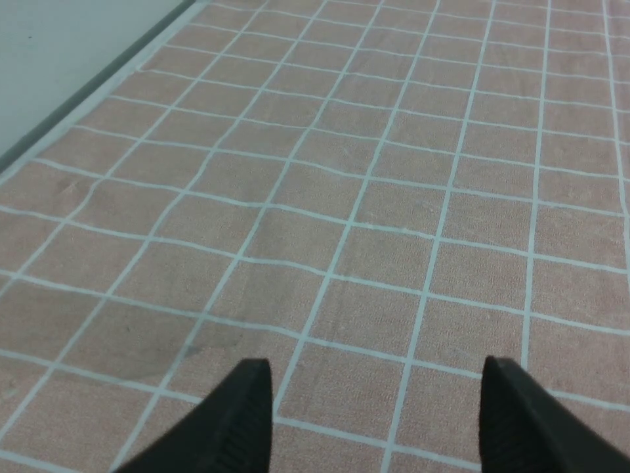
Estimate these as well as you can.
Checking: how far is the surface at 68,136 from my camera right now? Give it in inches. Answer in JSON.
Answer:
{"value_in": 14.9}
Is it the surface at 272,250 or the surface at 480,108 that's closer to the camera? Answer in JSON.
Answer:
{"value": "surface at 272,250"}
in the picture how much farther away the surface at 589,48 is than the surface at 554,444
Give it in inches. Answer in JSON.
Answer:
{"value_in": 14.3}
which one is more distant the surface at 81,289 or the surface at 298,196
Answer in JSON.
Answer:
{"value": "surface at 298,196"}
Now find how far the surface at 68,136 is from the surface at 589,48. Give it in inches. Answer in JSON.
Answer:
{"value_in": 14.8}
